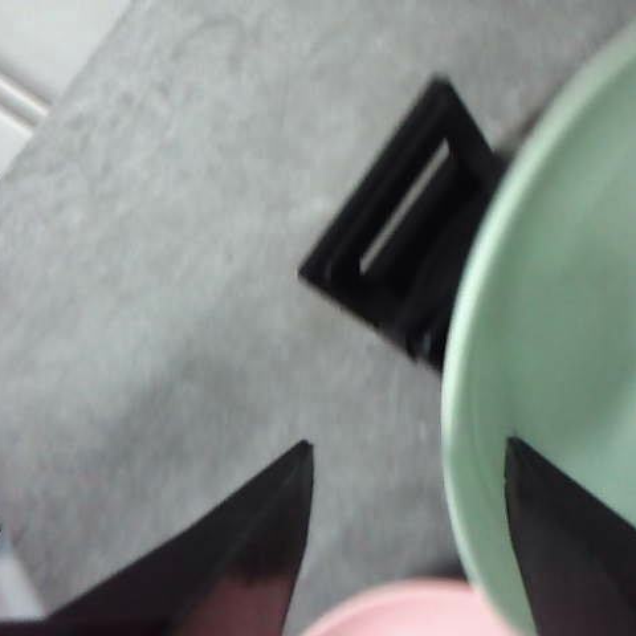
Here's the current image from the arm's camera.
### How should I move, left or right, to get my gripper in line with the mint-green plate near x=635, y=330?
Right

